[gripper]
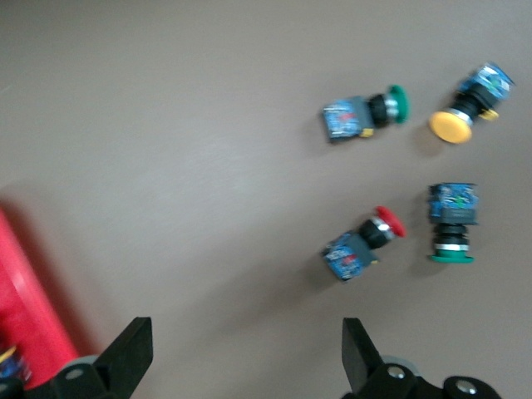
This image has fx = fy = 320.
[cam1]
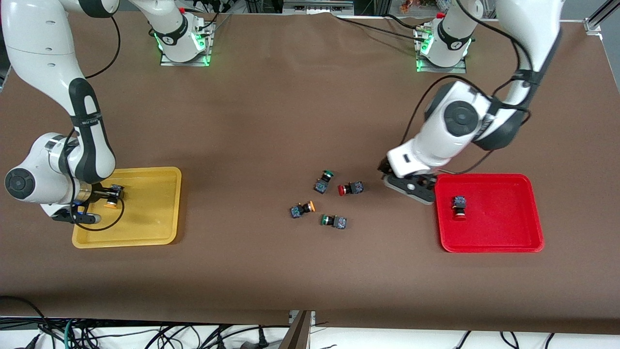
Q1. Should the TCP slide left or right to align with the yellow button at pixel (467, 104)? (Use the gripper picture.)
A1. The yellow button at pixel (467, 104)? right.

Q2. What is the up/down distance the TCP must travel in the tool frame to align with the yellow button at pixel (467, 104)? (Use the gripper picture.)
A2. 0.144 m up relative to the gripper axis.

